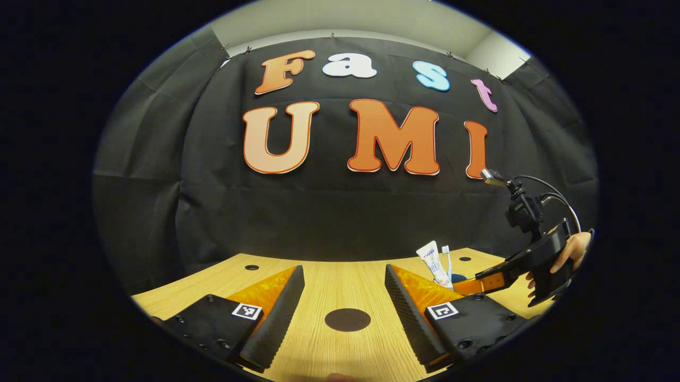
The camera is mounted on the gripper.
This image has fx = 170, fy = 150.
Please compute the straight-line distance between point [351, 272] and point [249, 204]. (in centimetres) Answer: 49.3
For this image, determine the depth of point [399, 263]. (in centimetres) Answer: 62.1
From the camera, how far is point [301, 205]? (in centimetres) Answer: 61.0
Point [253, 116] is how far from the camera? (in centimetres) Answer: 58.5
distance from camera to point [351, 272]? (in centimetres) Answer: 55.7
